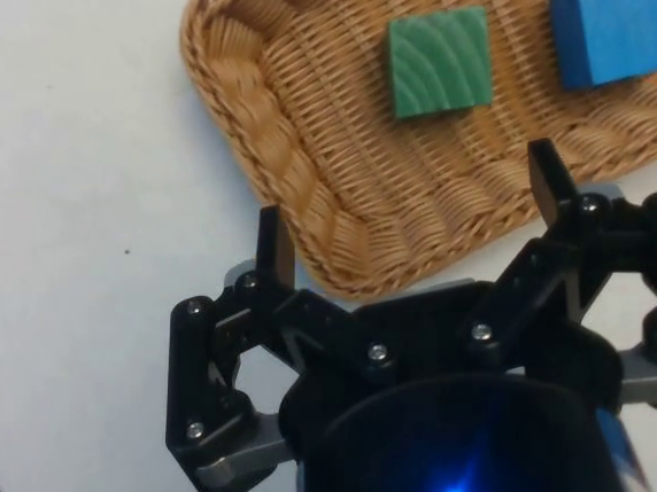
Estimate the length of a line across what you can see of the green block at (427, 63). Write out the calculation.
Physical size: about 5.0 cm
Edge pixels: (390, 68), (489, 55)
Size in the image = sqrt((489 - 390)^2 + (68 - 55)^2) = 100 px
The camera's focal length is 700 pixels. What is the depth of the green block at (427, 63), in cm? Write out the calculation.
Distance = focal length * physical size / size in the image = 700 * 5.0 / 100 = 35.0 cm
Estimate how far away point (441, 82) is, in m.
0.359
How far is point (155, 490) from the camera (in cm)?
50.1
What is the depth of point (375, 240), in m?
0.424
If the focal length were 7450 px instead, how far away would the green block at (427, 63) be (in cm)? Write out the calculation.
Distance = focal length * physical size / size in the image = 7450 * 5.0 / 100 = 372.5 cm
